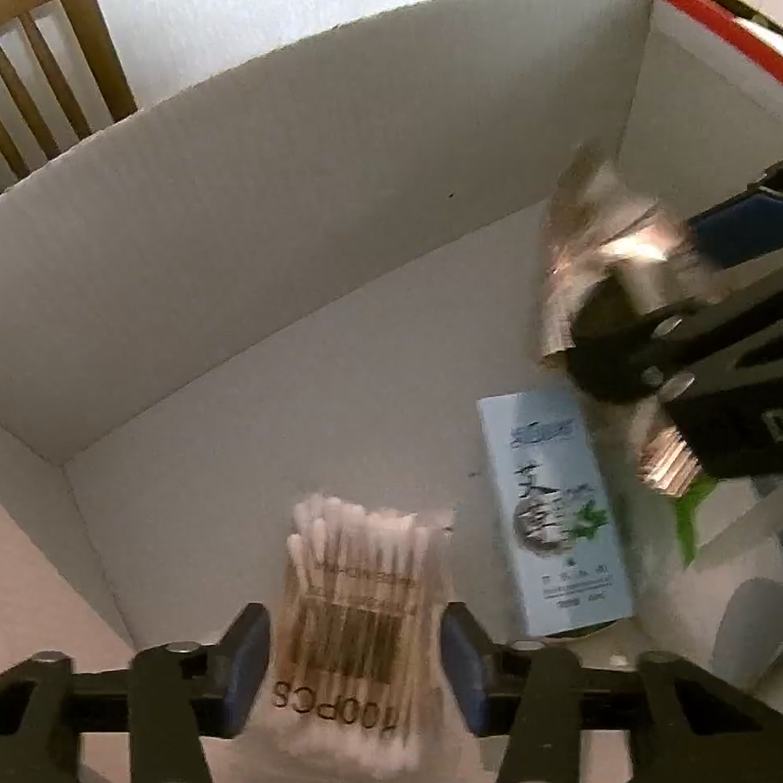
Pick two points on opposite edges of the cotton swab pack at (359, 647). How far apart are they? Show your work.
Real size ≈ 7.1 cm
Edges: (346, 763), (376, 512)
Size in pixels = √((376 − 346)² + (763 − 512)²) = 253 px
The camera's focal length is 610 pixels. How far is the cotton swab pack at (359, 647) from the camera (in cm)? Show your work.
Depth = focal length × real size / size in pixels = 610 × 7.1 / 253 = 17.1 cm
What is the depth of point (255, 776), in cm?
17.1
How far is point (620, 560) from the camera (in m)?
0.151
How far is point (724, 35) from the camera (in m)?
0.137
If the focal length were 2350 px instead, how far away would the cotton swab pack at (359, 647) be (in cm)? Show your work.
Depth = focal length × real size / size in pixels = 2350 × 7.1 / 253 = 65.9 cm
